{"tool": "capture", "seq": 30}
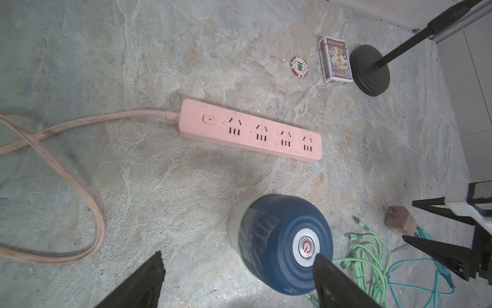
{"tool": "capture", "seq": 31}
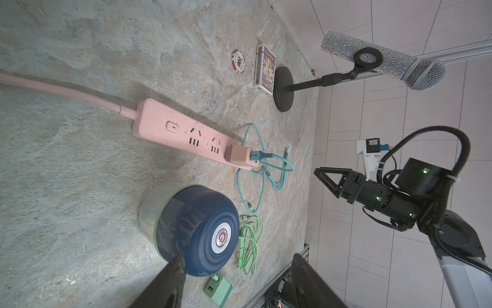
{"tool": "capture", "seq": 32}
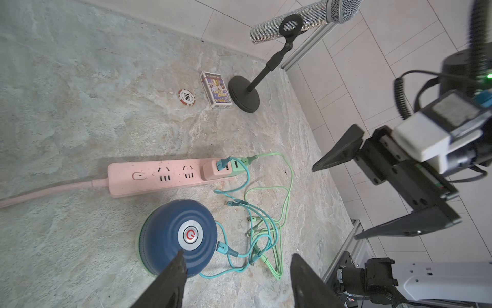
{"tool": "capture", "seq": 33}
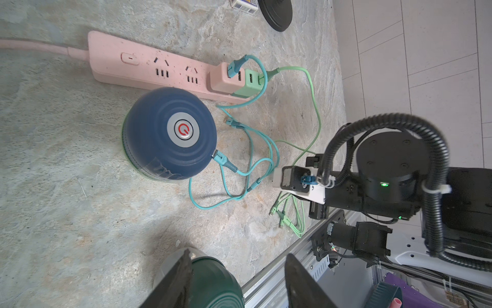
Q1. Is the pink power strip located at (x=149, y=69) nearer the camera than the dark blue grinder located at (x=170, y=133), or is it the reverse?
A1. the dark blue grinder

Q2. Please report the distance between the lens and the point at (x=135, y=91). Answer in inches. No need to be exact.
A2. 9 in

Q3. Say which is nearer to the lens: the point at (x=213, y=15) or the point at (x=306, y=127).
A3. the point at (x=213, y=15)

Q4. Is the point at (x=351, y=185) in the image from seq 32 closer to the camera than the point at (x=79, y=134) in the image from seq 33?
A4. no

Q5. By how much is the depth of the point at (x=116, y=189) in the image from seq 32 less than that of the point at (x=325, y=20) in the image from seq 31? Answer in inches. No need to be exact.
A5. 10 in

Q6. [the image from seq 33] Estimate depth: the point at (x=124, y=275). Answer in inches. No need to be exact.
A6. 8 in

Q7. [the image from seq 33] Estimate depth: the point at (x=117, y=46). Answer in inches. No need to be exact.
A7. 8 in

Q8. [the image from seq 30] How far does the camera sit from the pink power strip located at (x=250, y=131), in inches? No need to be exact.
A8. 10 in

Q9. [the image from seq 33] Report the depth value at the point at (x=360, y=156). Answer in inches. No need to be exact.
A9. 8 in

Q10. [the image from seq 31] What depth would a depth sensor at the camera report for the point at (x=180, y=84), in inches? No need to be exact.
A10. 10 in

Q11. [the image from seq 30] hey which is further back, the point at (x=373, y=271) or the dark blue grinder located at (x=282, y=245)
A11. the point at (x=373, y=271)

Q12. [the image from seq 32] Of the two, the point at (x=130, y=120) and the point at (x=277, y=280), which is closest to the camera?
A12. the point at (x=130, y=120)

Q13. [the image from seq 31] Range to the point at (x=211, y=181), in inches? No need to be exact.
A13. 12 in

